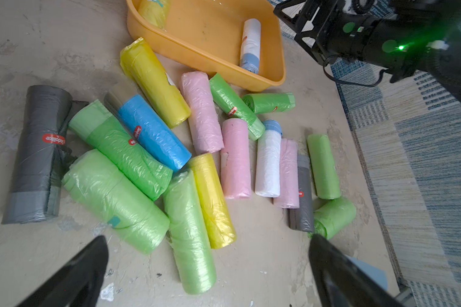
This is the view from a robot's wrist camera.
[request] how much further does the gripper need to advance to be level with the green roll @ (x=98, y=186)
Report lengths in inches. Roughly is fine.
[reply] 5 inches
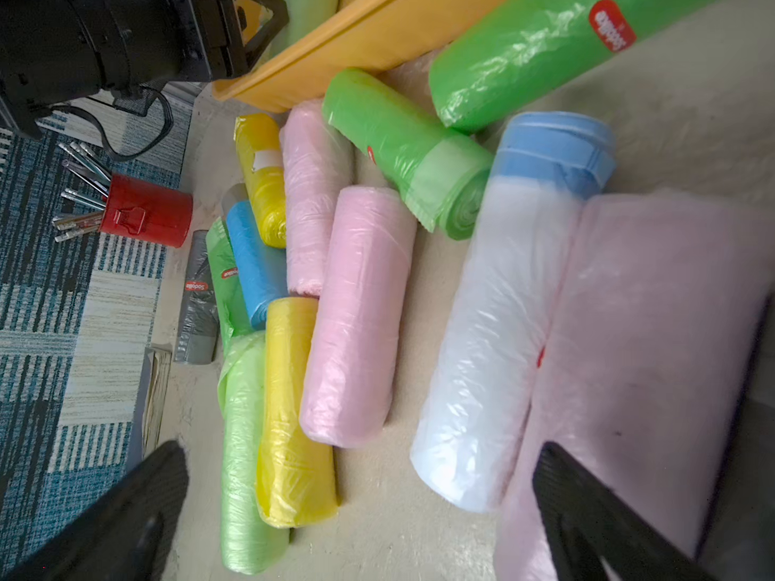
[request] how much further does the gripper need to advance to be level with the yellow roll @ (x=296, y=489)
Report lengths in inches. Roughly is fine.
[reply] 3 inches
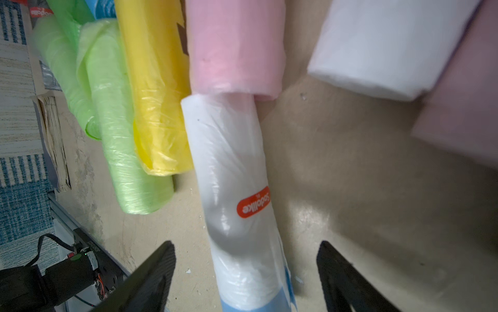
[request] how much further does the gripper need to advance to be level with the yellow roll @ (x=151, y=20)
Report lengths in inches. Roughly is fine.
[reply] 3 inches
